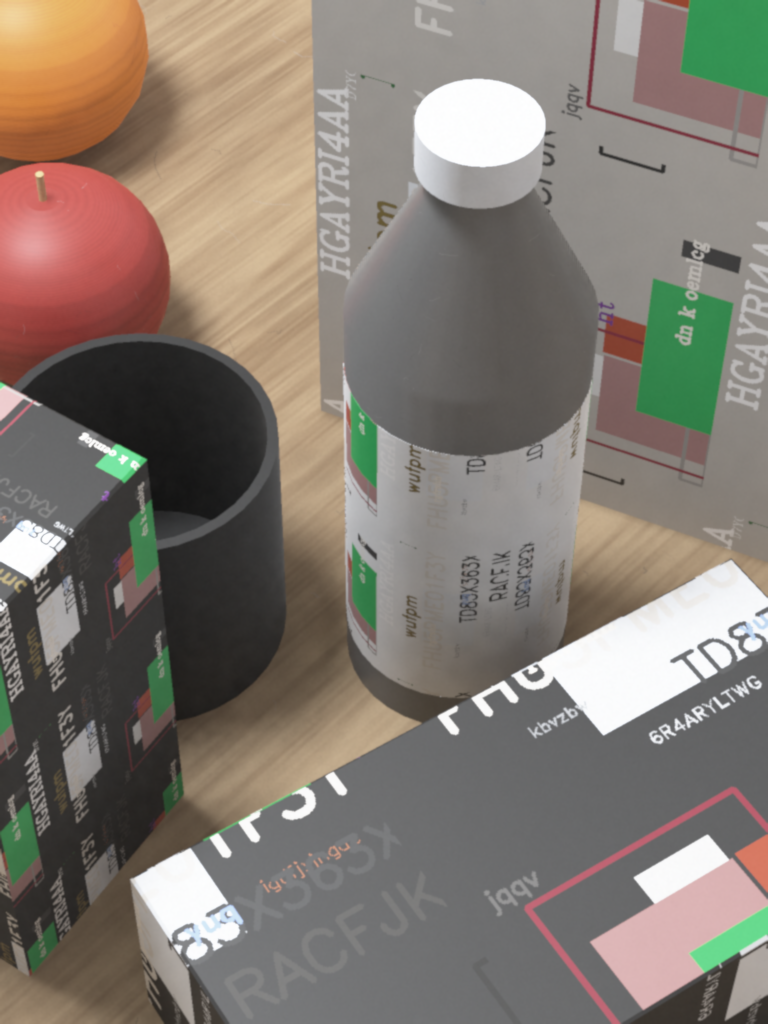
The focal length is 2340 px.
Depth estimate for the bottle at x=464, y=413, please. around 569 mm
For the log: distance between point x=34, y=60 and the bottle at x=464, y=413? around 273 mm
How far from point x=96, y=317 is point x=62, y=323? around 11 mm
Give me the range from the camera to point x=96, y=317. around 712 mm
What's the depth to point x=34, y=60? around 771 mm
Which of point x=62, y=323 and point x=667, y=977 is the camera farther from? point x=62, y=323
